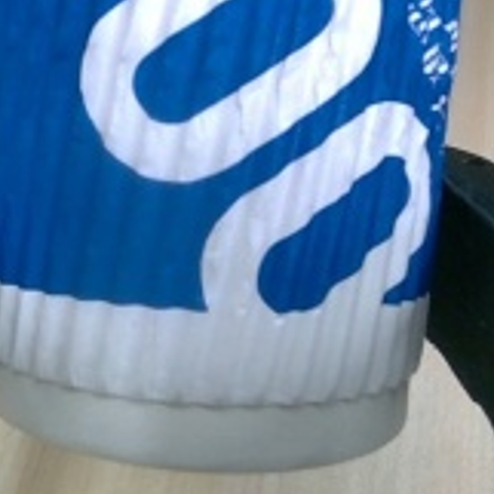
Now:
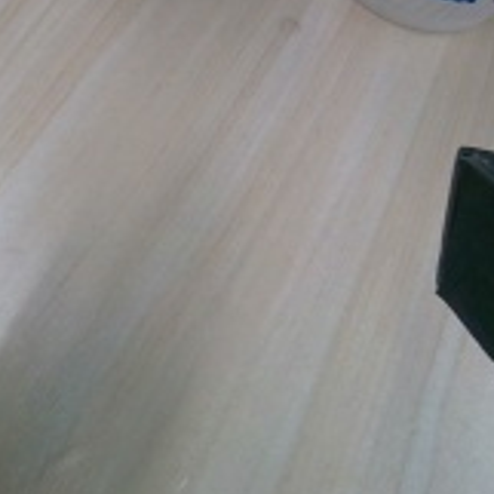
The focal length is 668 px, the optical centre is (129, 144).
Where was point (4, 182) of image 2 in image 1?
out of view
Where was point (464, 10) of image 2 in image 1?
hidden
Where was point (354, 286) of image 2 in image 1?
out of view
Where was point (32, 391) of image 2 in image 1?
out of view
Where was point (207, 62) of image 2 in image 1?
out of view
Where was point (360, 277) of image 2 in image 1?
out of view
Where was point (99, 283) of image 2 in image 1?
out of view
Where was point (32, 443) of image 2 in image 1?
out of view
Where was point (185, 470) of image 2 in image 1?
out of view
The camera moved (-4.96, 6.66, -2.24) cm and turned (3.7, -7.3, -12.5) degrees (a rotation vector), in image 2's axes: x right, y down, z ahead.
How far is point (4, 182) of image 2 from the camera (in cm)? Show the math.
In image 1: out of view, so can't triangulate
Estimated depth ≈ 15.6 cm
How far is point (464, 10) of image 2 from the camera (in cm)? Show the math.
In image 1: hidden, so can't triangulate
Estimated depth ≈ 18.4 cm
